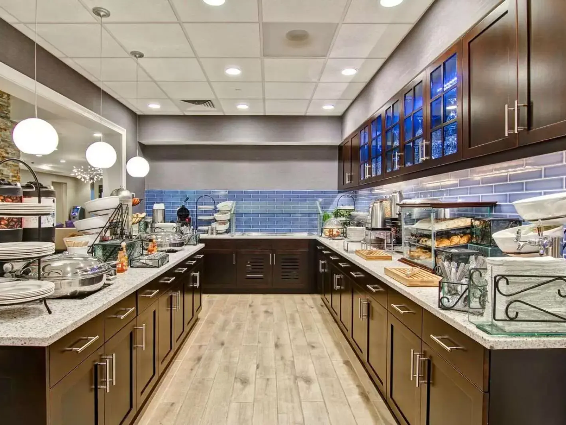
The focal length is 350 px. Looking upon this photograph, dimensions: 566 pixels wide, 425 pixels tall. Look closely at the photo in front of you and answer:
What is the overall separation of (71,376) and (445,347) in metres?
1.49

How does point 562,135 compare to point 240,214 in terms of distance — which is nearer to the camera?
point 562,135

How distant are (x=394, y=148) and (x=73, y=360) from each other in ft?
9.56

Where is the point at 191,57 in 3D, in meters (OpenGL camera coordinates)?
(-0.89, 1.51, -3.38)

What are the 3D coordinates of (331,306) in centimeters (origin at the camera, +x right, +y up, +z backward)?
(56, -111, -413)

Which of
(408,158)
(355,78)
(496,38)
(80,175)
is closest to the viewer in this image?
(496,38)

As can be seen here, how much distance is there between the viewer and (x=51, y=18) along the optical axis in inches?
104

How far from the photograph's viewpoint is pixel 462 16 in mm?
2159

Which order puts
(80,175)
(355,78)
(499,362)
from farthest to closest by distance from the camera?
(80,175) > (355,78) > (499,362)

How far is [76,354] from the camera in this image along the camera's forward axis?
1.36 m

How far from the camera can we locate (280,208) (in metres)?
5.99

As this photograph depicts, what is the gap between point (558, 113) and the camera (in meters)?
1.39

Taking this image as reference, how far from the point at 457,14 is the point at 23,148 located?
295 cm

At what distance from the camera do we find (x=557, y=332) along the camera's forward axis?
123cm

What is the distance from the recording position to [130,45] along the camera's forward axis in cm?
312

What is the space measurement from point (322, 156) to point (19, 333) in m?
5.26

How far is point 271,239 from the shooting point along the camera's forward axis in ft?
17.5

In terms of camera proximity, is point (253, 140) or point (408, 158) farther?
point (253, 140)

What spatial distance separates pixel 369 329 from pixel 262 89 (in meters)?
3.08

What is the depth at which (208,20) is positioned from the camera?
2.72 meters

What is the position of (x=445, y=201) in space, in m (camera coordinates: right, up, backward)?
(1.31, 0.09, -2.89)

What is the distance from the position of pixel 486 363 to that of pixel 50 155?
11.6 meters

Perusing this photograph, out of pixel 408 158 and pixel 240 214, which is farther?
pixel 240 214
